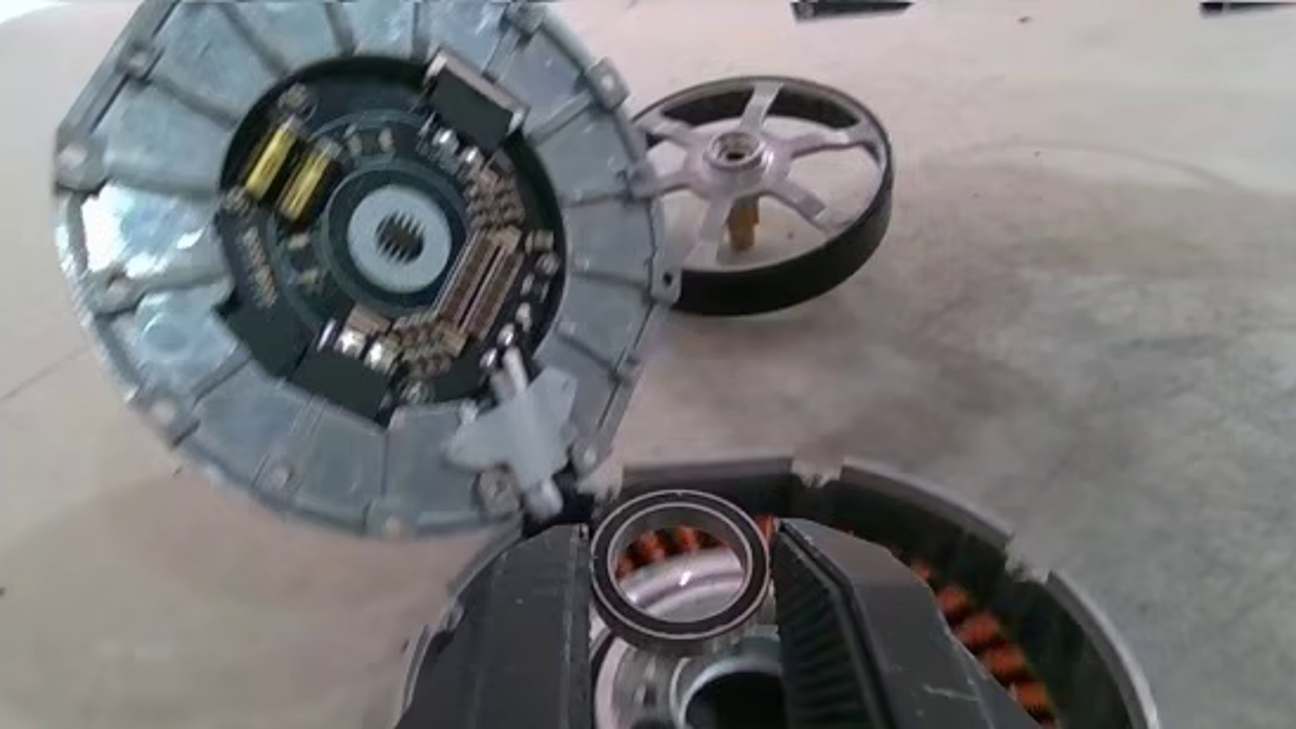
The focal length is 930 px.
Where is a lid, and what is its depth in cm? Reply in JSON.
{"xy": [365, 259], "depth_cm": 13.5}
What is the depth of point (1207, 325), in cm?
23.0
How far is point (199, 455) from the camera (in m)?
0.120
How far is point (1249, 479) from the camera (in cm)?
18.6
